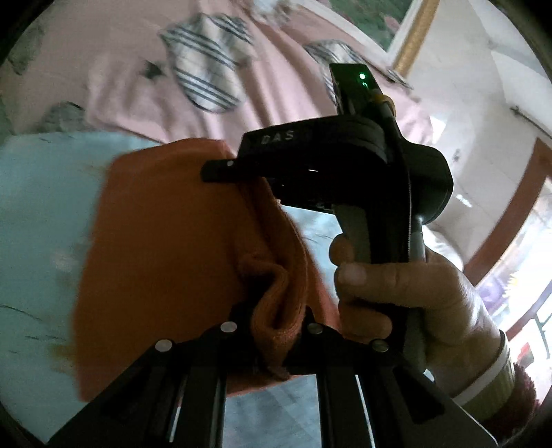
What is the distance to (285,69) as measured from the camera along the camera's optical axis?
1.092 feet

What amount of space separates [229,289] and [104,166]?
1.019 feet

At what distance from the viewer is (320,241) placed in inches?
14.22

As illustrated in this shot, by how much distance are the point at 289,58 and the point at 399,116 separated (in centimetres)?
38.6

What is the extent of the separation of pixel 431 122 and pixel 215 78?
866 mm

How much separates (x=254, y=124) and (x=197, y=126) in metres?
0.110

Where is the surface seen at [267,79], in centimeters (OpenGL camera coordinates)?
(-0.8, 28.6, -32.7)

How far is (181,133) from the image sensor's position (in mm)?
351

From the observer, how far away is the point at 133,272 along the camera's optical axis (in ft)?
0.411

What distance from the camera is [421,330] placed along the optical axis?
83 millimetres

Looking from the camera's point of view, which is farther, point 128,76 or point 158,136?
point 158,136

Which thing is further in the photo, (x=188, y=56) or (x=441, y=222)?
(x=441, y=222)

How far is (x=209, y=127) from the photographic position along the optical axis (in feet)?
1.176

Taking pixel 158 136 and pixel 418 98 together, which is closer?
pixel 158 136

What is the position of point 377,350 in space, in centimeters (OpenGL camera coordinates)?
(4.1, -4.6, -6.5)

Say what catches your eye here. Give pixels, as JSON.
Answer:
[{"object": "rust-orange knit garment", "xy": [165, 248]}, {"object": "light blue bedspread", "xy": [37, 206]}]

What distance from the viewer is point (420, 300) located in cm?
7.3

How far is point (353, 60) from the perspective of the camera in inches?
14.43
